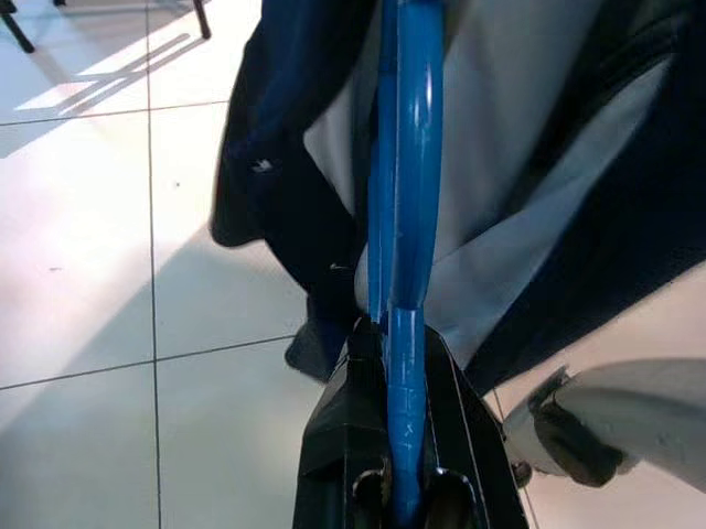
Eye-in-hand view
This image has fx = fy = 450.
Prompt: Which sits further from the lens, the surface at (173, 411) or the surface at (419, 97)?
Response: The surface at (173, 411).

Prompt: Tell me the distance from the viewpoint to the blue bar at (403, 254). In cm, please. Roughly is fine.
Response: Approximately 6 centimeters.

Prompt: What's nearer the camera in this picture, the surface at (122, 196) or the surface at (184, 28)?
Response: The surface at (122, 196).

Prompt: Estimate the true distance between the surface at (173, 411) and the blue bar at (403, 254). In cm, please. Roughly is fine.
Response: Approximately 74 centimeters.

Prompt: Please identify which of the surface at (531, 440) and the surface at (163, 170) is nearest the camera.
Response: The surface at (531, 440).

